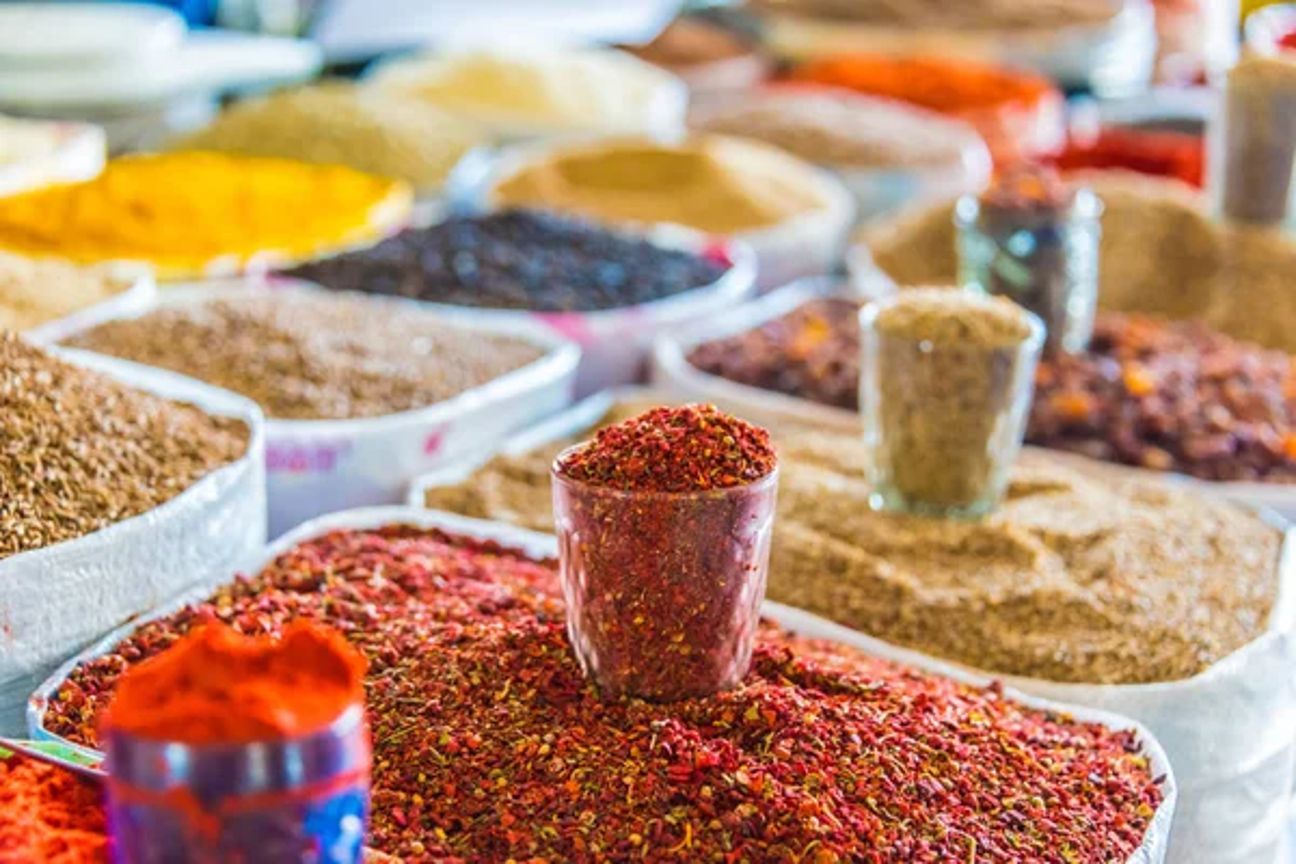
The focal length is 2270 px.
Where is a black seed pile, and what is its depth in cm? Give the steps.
Pixel: (517, 266)
Edges: (292, 271), (724, 266)
Apparent size = √((724 - 292)² + (271 - 266)²) = 432 px
Physical size ≈ 30.5 cm
Depth = focal length · physical size / apparent size = 2270 · 30.5 / 432 = 160.3 cm
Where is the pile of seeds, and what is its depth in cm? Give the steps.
Pixel: (1022, 556)
Edges: (433, 491), (1269, 601)
Apparent size = √((1269 - 433)² + (601 - 491)²) = 843 px
Physical size ≈ 43.9 cm
Depth = focal length · physical size / apparent size = 2270 · 43.9 / 843 = 118.2 cm
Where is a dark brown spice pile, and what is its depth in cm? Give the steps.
Pixel: (314, 351)
Edges: (76, 338), (534, 359)
Apparent size = √((534 - 76)² + (359 - 338)²) = 458 px
Physical size ≈ 27.4 cm
Depth = focal length · physical size / apparent size = 2270 · 27.4 / 458 = 135.8 cm
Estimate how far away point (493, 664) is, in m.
1.011
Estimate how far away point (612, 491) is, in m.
0.964
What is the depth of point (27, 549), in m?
1.015
